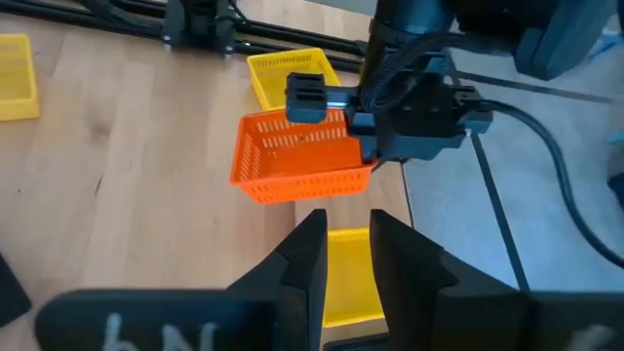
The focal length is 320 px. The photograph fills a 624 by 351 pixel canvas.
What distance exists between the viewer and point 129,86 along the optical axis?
52.7cm

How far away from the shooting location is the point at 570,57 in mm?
178

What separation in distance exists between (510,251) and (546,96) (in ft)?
4.85

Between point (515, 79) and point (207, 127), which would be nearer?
point (207, 127)

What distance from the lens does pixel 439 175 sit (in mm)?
1720

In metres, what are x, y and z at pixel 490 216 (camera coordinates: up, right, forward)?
(-0.230, 0.990, 1.726)

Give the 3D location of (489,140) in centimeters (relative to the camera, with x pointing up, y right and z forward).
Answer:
(21.8, 112.5, 197.3)

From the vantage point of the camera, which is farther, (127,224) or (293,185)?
(127,224)

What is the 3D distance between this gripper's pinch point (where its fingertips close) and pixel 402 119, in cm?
13.8

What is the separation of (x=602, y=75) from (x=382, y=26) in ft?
12.42

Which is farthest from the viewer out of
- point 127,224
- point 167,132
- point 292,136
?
point 167,132

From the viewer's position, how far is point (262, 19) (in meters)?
0.68

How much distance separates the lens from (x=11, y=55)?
458 mm

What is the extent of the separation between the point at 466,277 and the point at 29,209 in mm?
535

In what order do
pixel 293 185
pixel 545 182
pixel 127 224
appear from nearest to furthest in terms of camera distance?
pixel 293 185 → pixel 127 224 → pixel 545 182

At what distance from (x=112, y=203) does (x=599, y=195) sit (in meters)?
2.76

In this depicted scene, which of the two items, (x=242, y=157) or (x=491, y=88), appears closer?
(x=242, y=157)

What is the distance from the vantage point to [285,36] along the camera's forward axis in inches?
26.29

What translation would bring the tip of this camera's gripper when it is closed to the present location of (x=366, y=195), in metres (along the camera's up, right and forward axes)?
(-0.015, 0.081, 0.423)

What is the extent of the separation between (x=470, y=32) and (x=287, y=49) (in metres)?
0.51

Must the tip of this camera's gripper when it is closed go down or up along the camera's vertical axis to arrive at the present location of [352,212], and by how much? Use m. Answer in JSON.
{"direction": "down", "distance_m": 0.041}

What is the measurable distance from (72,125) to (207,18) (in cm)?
29.6

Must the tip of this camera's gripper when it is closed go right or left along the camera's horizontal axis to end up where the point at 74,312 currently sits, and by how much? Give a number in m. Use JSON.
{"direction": "left", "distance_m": 0.036}

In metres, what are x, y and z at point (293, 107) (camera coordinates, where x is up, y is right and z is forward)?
(0.056, -0.015, 0.261)

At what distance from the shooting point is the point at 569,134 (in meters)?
2.29

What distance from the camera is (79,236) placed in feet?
1.36

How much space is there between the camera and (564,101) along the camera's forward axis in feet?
8.07
